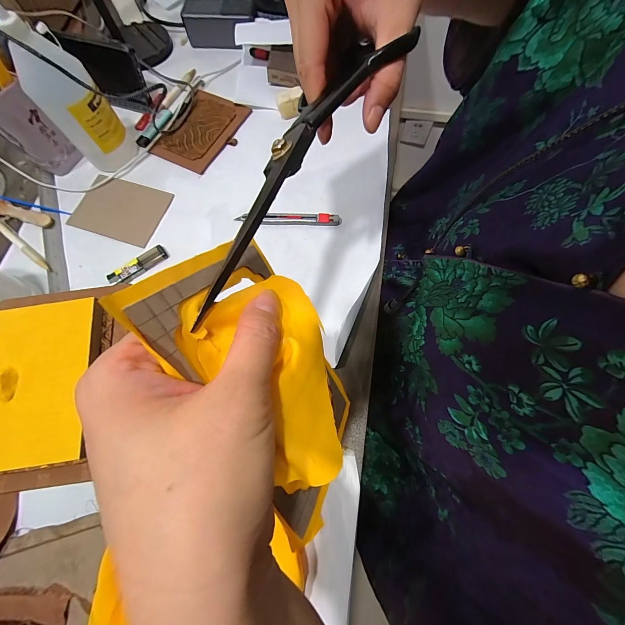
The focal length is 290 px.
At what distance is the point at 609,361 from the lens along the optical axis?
14.1 cm

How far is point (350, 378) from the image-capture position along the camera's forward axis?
350 millimetres

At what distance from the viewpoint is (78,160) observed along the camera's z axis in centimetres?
46.3

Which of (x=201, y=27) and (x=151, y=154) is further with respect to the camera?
(x=201, y=27)

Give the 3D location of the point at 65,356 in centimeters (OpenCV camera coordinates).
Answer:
(-21.9, 3.9, 25.3)

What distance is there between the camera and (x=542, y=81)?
0.243 m

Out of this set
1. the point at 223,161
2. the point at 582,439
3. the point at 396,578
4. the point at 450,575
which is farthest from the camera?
the point at 223,161

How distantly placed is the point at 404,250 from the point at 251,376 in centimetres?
37.7

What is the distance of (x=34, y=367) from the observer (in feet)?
0.819

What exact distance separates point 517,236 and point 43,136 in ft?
2.021

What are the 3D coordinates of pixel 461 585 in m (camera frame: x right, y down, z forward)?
(0.114, 0.210, 0.219)

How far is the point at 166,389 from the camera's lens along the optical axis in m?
0.107

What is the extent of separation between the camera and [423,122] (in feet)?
3.125

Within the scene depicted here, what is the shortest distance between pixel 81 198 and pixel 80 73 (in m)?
0.168

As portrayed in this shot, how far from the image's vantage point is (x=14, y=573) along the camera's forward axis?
11.60 inches

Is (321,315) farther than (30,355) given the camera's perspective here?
Yes

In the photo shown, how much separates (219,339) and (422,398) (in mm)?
203

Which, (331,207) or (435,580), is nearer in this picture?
(435,580)

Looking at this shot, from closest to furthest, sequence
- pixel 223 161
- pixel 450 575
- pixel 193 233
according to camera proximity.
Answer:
pixel 450 575, pixel 193 233, pixel 223 161

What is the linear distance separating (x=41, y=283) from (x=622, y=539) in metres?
0.606

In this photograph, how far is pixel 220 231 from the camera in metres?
0.418

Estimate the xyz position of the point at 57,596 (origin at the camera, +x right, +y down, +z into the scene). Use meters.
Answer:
(-0.257, 0.287, 0.287)

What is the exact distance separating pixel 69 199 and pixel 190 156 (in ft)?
0.653
